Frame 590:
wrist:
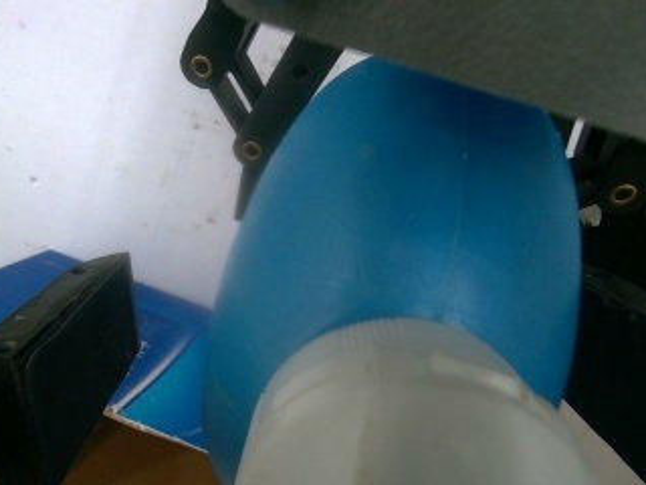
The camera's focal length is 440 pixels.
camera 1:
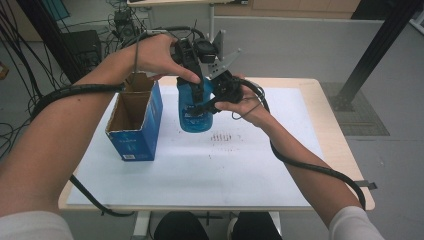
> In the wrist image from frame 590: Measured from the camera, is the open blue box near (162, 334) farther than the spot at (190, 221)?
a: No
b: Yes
a: No
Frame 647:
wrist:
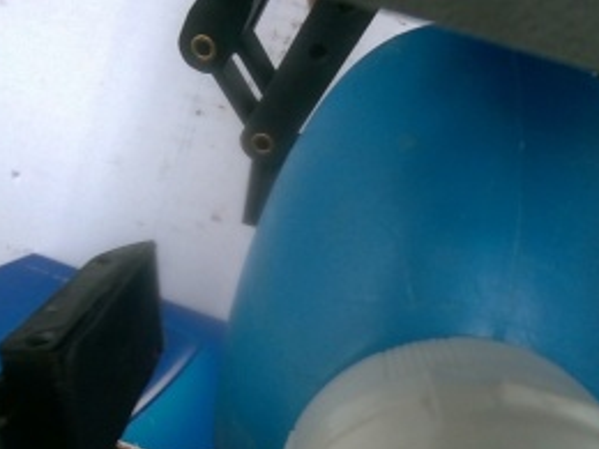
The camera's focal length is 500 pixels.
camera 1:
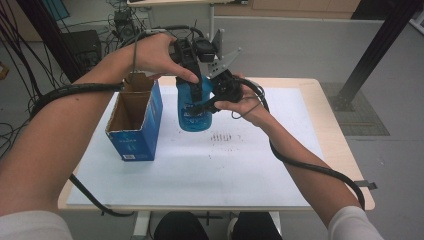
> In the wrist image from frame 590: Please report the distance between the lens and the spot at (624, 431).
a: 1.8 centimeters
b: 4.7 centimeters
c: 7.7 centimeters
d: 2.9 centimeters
c: 7.7 centimeters
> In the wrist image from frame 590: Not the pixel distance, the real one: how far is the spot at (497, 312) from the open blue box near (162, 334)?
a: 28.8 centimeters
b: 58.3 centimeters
a: 28.8 centimeters
